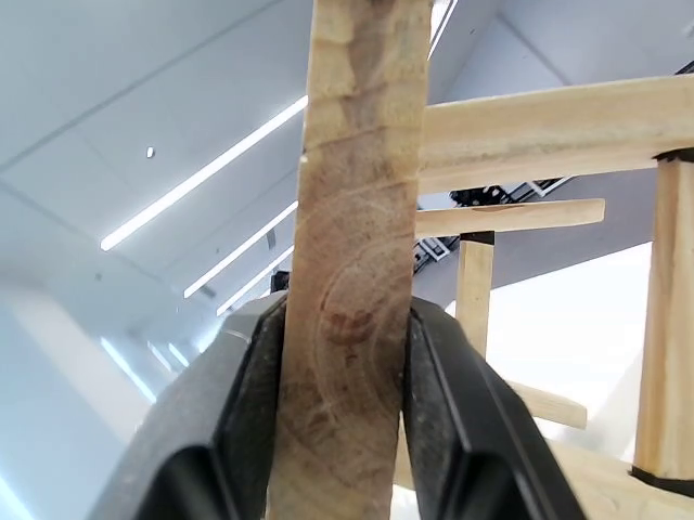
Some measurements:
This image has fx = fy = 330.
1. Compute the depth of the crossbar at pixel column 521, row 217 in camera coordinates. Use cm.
around 22 cm
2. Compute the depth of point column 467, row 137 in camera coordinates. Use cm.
around 12 cm
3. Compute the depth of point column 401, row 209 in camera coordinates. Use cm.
around 8 cm
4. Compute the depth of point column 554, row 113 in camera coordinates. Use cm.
around 12 cm
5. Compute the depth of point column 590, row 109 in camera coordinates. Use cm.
around 12 cm
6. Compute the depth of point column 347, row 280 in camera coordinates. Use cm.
around 8 cm
